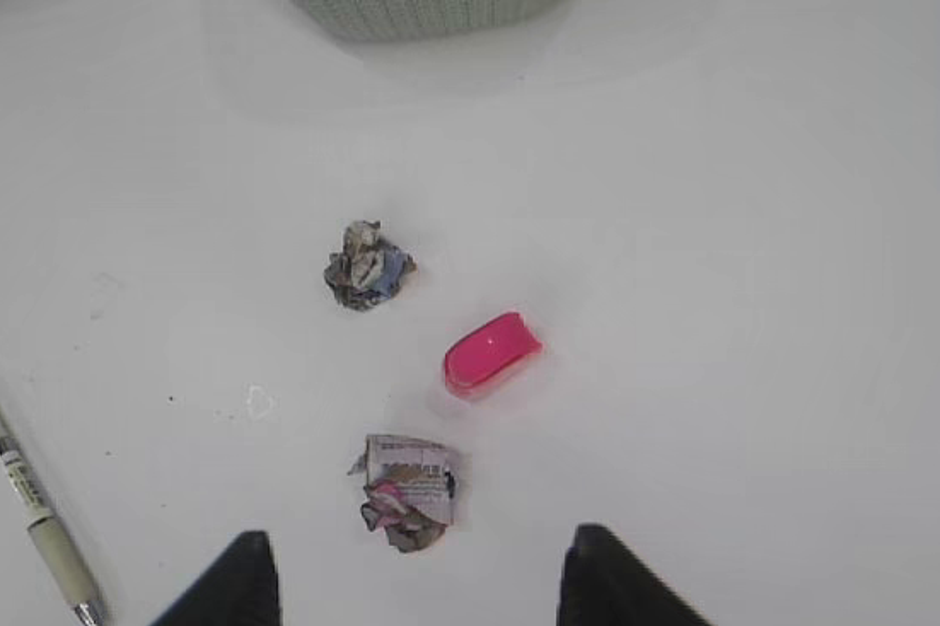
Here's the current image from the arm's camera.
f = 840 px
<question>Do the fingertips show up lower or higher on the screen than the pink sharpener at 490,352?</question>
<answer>lower</answer>
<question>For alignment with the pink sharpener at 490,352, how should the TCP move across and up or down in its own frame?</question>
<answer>32 millimeters to the right, 47 millimeters down</answer>
